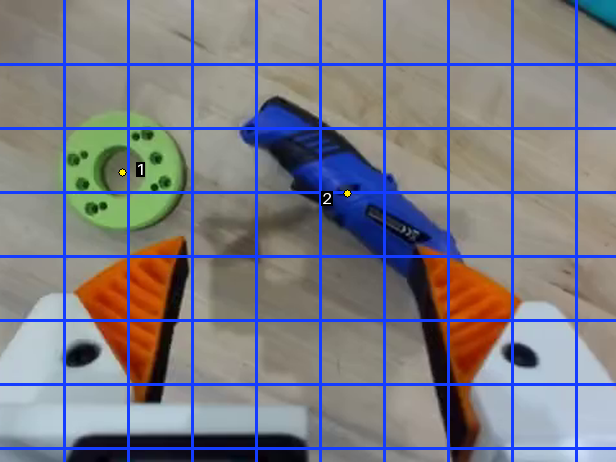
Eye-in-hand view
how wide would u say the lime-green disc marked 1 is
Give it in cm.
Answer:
8 centimeters
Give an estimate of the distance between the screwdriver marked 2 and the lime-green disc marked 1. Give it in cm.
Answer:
16 centimeters
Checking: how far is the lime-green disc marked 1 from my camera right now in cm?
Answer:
33 centimeters
